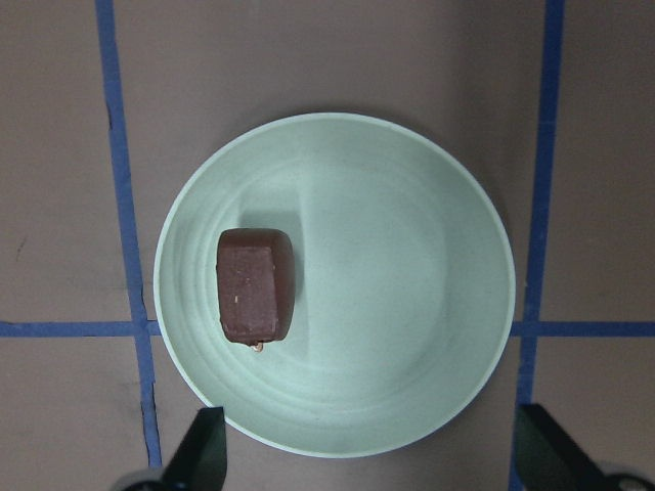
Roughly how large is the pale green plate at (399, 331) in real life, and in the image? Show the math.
True size ≈ 19.7 cm
Opposite edges: (155, 285), (514, 285)
Size in pixels = 514 - 155 = 359 px
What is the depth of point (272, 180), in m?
0.27
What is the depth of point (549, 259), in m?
0.28
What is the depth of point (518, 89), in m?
0.26
